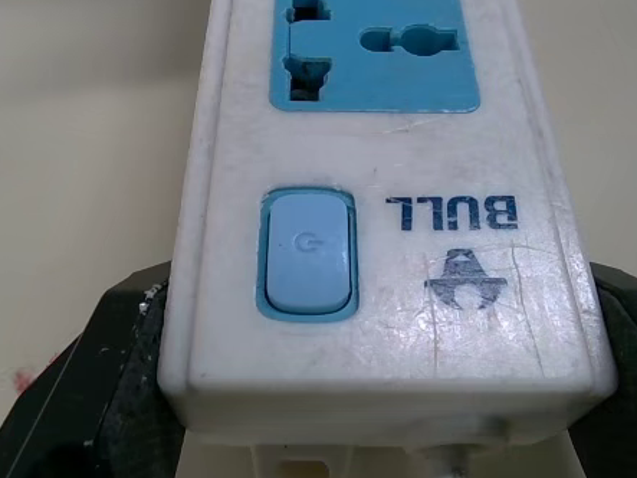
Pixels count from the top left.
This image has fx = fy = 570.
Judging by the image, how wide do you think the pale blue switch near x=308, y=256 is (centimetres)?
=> About 1.1 centimetres, judging by the image.
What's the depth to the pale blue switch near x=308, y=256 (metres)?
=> 0.075 metres.
